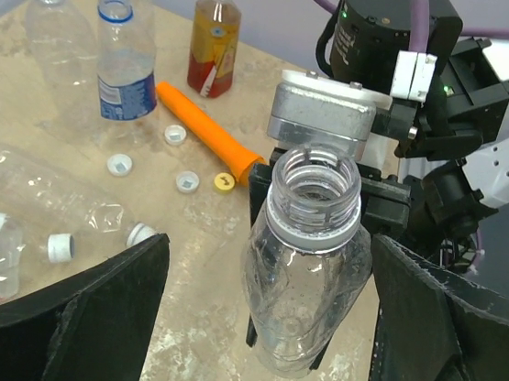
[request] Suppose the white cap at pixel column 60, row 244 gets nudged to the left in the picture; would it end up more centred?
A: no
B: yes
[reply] A
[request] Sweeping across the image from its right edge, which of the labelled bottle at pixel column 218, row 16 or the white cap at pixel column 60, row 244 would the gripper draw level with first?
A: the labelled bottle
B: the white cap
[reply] A
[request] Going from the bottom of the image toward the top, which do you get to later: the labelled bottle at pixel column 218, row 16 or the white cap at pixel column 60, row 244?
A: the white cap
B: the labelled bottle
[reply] B
